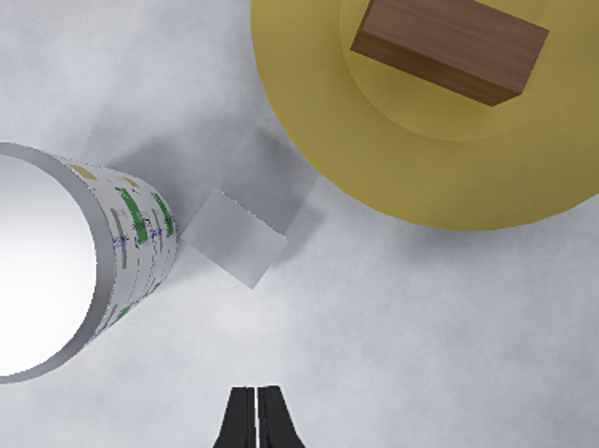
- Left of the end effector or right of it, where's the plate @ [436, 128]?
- right
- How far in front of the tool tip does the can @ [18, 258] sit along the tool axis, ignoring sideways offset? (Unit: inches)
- 0.6 in
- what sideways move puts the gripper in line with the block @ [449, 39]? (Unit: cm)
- right: 9.1 cm
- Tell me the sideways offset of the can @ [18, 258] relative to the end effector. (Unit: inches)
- left: 2.7 in
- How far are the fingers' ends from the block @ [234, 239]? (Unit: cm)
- 9.5 cm
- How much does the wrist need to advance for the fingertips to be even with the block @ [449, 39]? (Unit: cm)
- 10.0 cm
